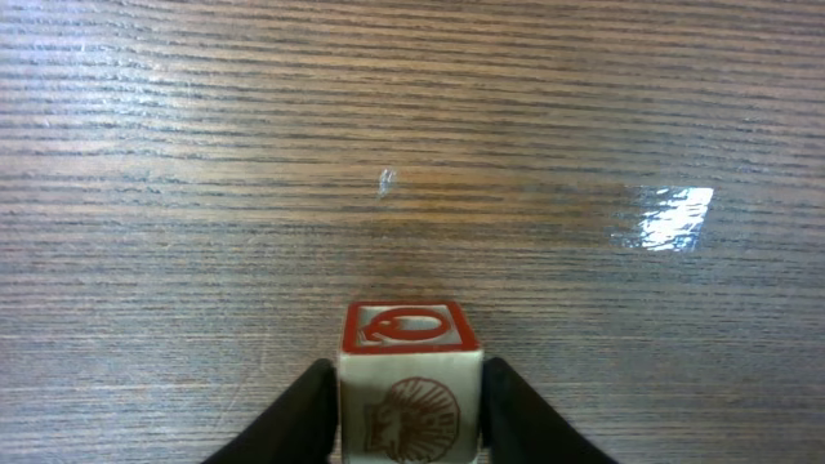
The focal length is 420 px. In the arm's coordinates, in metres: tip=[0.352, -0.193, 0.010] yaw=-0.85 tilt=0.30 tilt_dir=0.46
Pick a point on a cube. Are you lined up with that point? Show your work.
Cube: pixel (410, 348)
Going straight down, the gripper lands at: (410, 380)
Offset right in the image ≈ -0.001 m
Offset up in the image ≈ 0.011 m
Image right, in the arm's axes = (cos(yaw), sin(yaw)) = (cos(-0.85), sin(-0.85)) = (0.660, -0.751)
Image up, in the arm's axes = (-sin(yaw), cos(yaw)) = (0.751, 0.660)
Move = offset right × image right + offset up × image up = -0.001 × (0.660, -0.751) + 0.011 × (0.751, 0.660) = (0.008, 0.008) m
New position = tip + move = (0.352, -0.193) + (0.008, 0.008) = (0.360, -0.185) m
Distance to move = √(0.008² + 0.008²) = 0.011 m
Lined up (within 0.02 m)? 0.011 < 0.02, so yes
